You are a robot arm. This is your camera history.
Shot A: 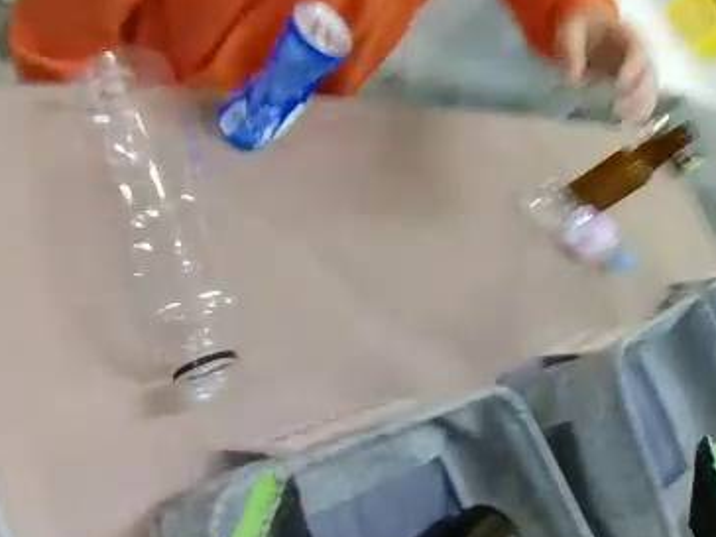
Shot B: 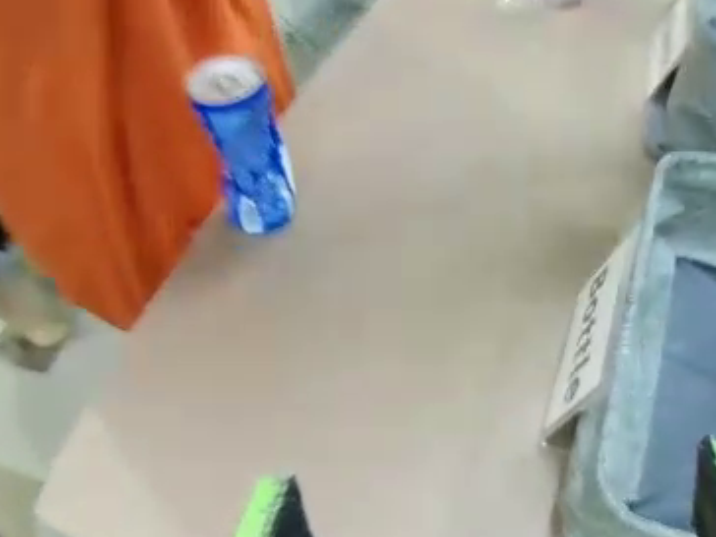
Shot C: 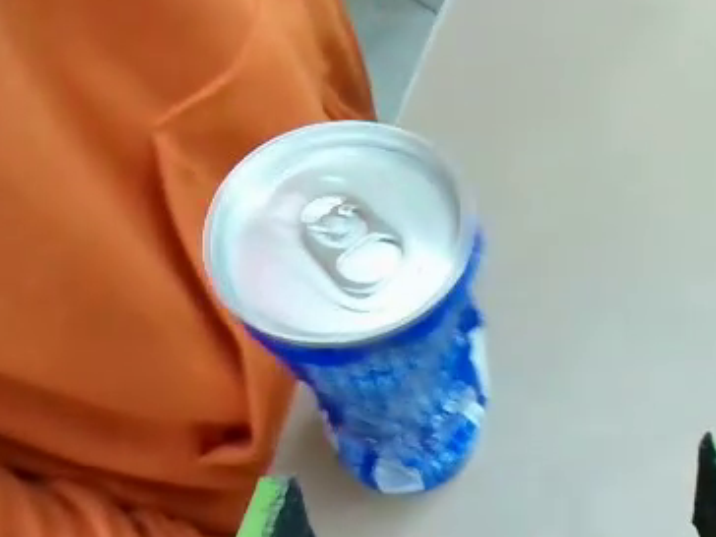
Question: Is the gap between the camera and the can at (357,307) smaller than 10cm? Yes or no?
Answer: no

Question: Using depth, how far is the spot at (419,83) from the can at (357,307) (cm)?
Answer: 21.8

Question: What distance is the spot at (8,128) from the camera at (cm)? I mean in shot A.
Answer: 45.7

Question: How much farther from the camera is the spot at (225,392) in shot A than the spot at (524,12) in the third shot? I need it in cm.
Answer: 12.8

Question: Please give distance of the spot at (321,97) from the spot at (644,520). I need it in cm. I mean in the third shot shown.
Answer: 21.4

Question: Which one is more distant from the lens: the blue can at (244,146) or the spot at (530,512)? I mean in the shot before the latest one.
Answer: blue can at (244,146)

